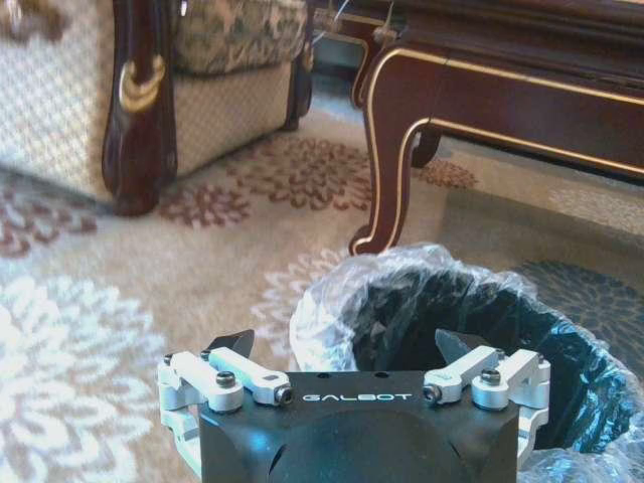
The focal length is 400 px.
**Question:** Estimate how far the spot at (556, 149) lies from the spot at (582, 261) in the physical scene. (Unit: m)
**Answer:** About 0.519m

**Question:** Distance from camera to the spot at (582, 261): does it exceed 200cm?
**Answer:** No

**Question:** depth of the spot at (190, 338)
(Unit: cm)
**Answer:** About 59.6cm

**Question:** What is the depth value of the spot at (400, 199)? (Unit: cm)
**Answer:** About 75.6cm

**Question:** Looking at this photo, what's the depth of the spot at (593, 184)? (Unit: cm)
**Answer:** About 158.9cm

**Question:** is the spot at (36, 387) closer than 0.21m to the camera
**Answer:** No

